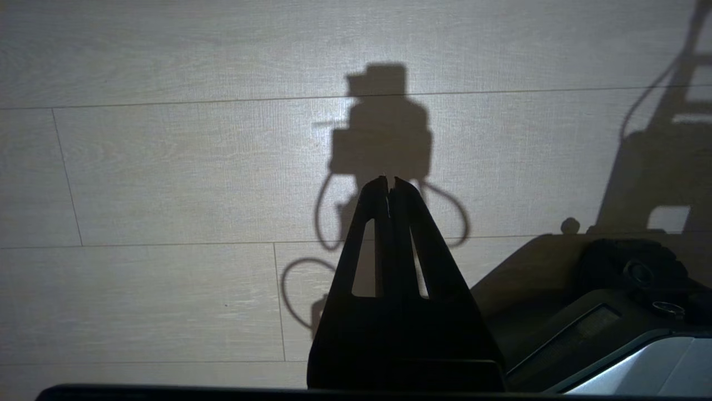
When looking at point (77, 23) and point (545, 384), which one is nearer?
point (545, 384)

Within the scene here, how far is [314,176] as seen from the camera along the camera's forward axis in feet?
1.618

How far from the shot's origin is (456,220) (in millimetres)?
503

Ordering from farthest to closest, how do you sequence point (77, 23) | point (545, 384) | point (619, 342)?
point (77, 23), point (545, 384), point (619, 342)

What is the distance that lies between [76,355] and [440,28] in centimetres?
72.9

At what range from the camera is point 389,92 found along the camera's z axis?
46.7cm

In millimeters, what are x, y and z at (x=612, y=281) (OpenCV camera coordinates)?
(280, 84, 394)

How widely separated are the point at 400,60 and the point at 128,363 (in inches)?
24.24

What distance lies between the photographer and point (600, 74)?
456 mm

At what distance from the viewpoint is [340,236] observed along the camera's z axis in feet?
1.672

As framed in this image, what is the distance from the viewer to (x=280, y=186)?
1.631 ft

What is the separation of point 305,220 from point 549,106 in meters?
0.357

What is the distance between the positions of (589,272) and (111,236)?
66.3 centimetres

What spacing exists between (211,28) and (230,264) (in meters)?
0.316

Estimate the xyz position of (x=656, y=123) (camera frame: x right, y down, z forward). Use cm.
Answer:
(39.0, -10.5, 46.8)

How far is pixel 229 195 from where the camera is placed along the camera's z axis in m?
0.502

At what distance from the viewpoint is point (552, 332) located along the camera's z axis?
0.345m

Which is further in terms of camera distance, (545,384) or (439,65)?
(439,65)

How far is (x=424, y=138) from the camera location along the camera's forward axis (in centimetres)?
47.9

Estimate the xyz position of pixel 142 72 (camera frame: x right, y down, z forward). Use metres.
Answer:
(-0.278, -0.172, 0.468)

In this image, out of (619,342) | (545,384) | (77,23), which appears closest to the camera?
(619,342)

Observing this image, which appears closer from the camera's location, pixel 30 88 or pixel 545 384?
pixel 545 384

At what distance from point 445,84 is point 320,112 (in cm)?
16.5
